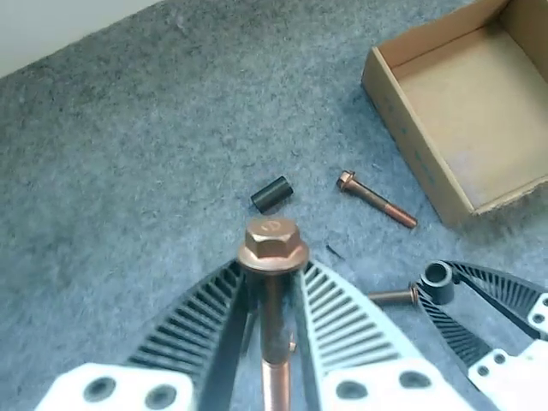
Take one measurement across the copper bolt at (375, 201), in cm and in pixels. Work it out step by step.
Actual span: about 7.3 cm
Opposite edges: (340, 175), (410, 228)
Span in pixels = sqrt((410 - 340)^2 + (228 - 175)^2) = 88 px
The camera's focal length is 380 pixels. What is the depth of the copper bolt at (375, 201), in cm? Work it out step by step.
Distance = focal length * actual span / span in pixels = 380 * 7.3 / 88 = 31.5 cm
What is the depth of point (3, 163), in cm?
36.9
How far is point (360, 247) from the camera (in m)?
0.326
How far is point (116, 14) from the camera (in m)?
0.395
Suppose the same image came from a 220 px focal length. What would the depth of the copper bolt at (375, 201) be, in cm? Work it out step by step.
Distance = focal length * actual span / span in pixels = 220 * 7.3 / 88 = 18.2 cm
